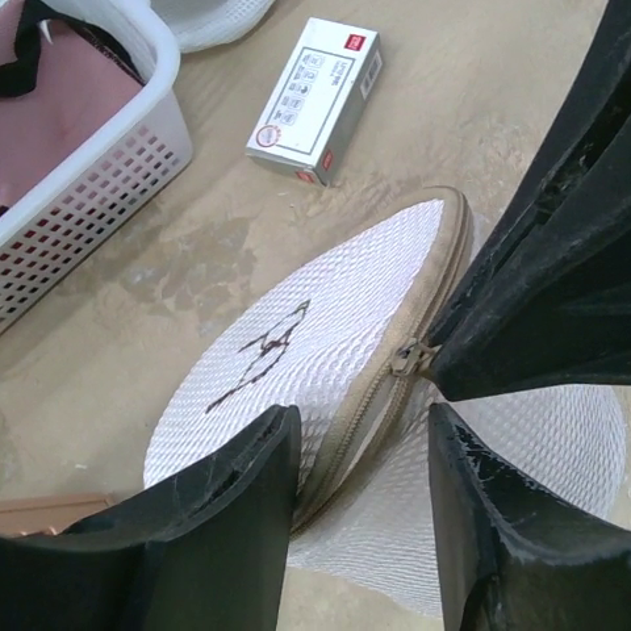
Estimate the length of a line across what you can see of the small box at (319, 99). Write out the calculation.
Actual span: about 6.0 cm
Opposite edges: (280, 80), (359, 119)
Apparent span = sqrt((359 - 280)^2 + (119 - 80)^2) = 88 px
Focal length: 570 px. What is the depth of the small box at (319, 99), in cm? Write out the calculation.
Distance = focal length * actual span / apparent span = 570 * 6.0 / 88 = 38.9 cm
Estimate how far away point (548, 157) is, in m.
0.100
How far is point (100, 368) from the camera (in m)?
0.400
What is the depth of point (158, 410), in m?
0.386
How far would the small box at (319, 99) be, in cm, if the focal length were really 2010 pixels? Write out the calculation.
Distance = focal length * actual span / apparent span = 2010 * 6.0 / 88 = 137.0 cm
